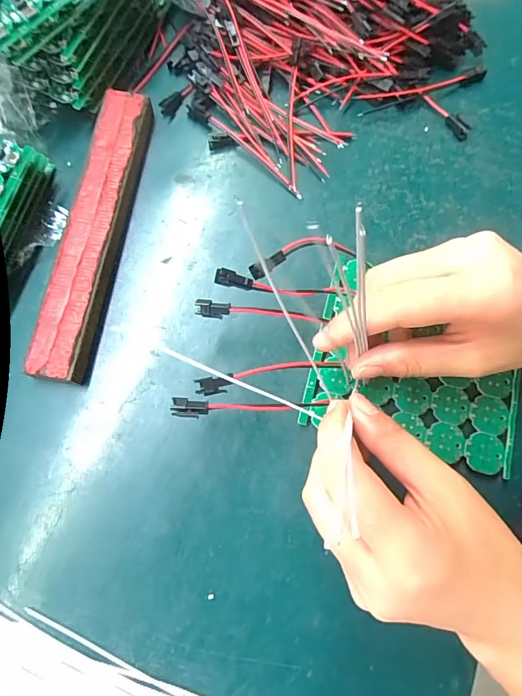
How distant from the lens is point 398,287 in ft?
0.649

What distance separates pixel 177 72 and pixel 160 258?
0.145m

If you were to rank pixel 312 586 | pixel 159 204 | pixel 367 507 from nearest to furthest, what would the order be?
pixel 367 507
pixel 312 586
pixel 159 204

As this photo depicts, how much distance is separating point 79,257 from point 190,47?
0.175m

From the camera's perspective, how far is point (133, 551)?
23.4 cm

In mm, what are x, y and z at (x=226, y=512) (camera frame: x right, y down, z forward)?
(-19, 92, 239)

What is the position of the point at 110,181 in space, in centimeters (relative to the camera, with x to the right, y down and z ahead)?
(-9.5, -10.5, 27.0)

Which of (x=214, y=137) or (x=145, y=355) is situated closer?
(x=145, y=355)

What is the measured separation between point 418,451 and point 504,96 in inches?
11.04

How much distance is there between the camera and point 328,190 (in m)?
0.293

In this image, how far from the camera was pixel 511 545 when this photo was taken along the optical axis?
18.6 cm

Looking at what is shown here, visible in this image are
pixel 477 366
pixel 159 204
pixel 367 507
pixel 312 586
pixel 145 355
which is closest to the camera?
pixel 367 507

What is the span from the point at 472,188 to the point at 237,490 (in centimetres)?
25.3

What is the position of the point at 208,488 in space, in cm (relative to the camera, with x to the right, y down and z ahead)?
(-2.9, 7.9, 24.2)

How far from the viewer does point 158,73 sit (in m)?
0.309

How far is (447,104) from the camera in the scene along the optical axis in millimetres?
314

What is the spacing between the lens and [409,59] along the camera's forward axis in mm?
307

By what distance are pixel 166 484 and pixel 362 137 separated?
0.265 m

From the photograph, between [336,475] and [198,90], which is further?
[198,90]

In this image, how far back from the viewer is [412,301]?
189 millimetres

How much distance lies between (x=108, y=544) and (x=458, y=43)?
0.406 metres

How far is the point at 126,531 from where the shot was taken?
0.236 meters

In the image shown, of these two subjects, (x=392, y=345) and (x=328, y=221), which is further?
(x=328, y=221)
